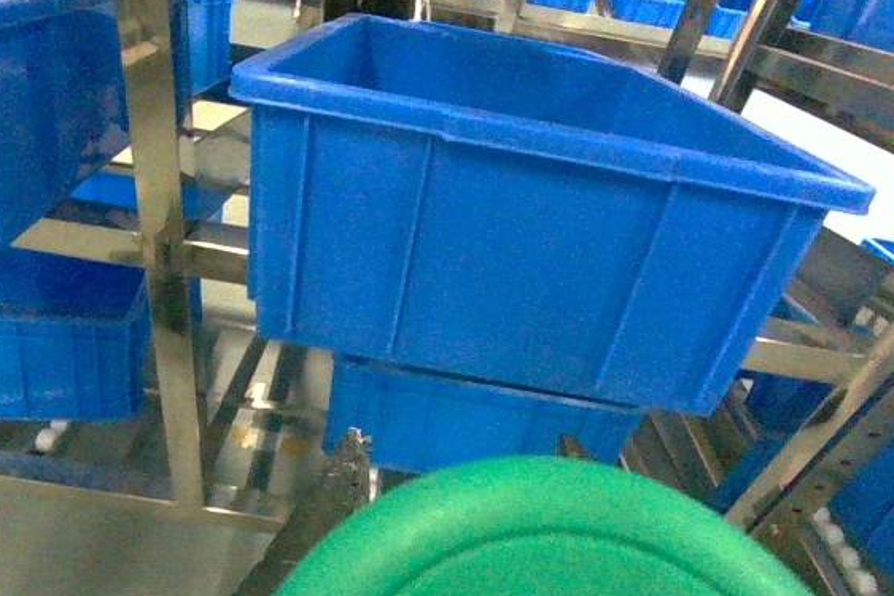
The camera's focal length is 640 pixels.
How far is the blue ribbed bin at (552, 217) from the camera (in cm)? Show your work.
Physical span ~ 32.3 cm
Edges: (254, 163), (797, 262)
Apparent span = sqrt((797 - 254)**2 + (262 - 163)**2) = 552 px
Depth = focal length * physical span / apparent span = 640 * 32.3 / 552 = 37.4 cm
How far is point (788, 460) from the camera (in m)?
0.698
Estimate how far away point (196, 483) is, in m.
0.788
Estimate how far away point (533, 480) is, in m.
0.075
